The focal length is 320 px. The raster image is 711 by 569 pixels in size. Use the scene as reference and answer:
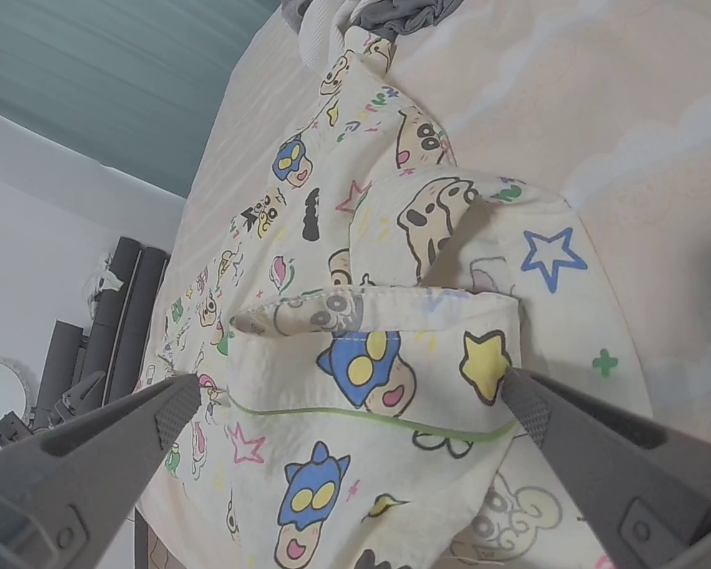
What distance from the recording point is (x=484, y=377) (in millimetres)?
108

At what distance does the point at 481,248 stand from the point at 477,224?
1.1 cm

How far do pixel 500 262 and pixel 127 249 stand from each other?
7.493 ft

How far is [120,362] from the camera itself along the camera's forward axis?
1614mm

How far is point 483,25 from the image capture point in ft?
0.507

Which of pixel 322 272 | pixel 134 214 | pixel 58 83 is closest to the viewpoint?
pixel 322 272

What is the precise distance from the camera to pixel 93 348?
1539 mm

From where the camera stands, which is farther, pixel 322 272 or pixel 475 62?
pixel 322 272

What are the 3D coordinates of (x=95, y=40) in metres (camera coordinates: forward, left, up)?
(1.020, 1.325, 1.149)

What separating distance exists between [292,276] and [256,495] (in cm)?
13.6

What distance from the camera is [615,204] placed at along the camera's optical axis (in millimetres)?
94

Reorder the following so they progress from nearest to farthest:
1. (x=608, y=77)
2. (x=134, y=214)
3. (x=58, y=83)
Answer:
(x=608, y=77)
(x=58, y=83)
(x=134, y=214)

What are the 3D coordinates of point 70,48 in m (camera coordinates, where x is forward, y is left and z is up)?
(1.013, 1.499, 1.136)

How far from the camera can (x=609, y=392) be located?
0.087 meters

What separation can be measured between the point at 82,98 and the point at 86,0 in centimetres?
64.9

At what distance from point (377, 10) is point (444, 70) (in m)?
0.125

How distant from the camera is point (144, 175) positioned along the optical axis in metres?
1.994

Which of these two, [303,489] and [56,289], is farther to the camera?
[56,289]

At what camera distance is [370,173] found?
182mm

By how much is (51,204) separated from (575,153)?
8.076ft

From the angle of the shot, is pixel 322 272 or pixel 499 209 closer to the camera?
pixel 499 209

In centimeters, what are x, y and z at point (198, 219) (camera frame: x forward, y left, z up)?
(60.6, 32.0, 12.2)

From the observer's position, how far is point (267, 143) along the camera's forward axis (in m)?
0.404
